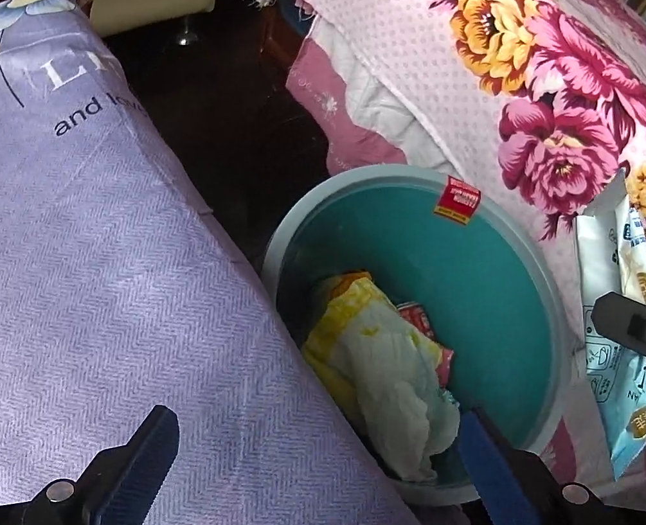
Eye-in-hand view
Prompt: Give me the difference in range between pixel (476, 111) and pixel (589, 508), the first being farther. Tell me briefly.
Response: Approximately 30 centimeters.

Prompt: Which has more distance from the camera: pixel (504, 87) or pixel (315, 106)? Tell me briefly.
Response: Pixel (315, 106) is more distant.

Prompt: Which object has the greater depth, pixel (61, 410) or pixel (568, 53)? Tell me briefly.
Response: Pixel (568, 53) is further.

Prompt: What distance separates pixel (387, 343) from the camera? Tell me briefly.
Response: That's 30 centimeters.

